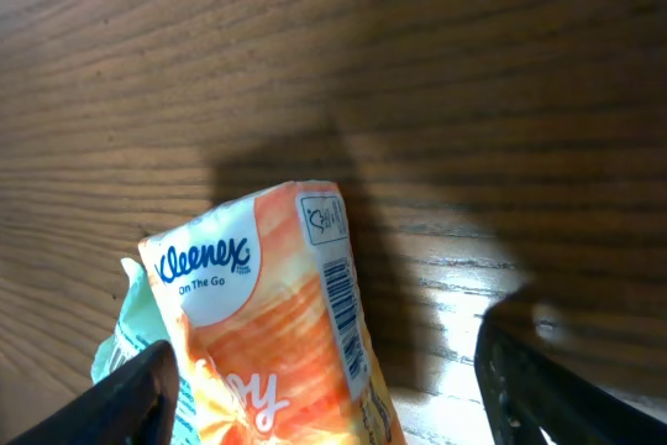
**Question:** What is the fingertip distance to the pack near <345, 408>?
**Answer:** About 1.6 cm

